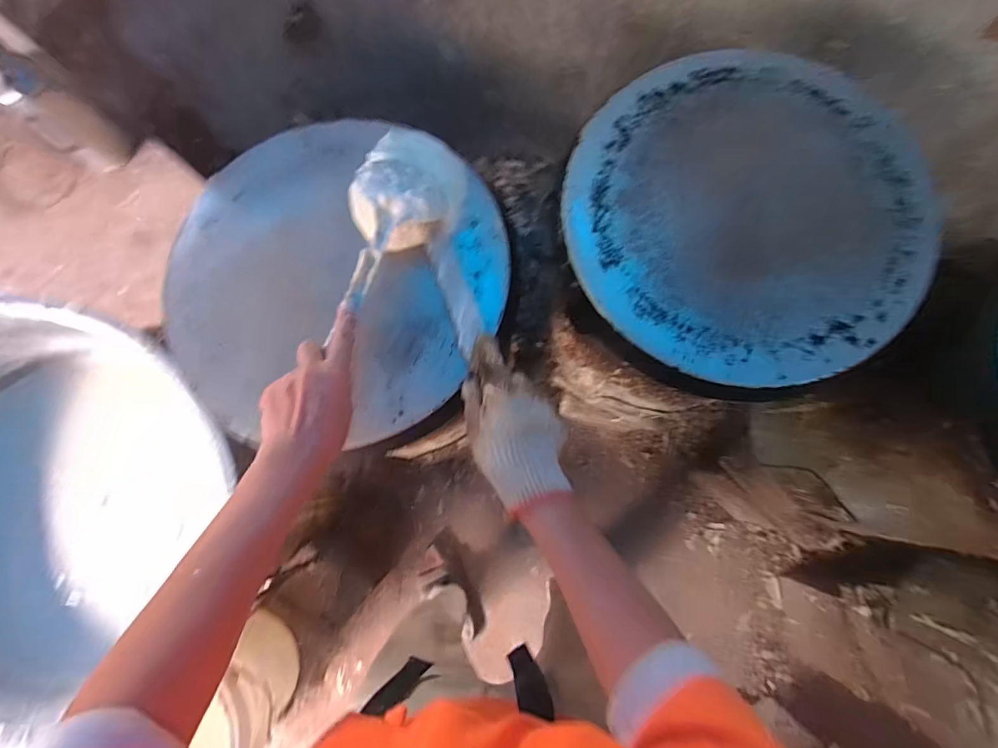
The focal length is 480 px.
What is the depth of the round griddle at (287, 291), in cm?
51.7
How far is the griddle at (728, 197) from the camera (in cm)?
49.5
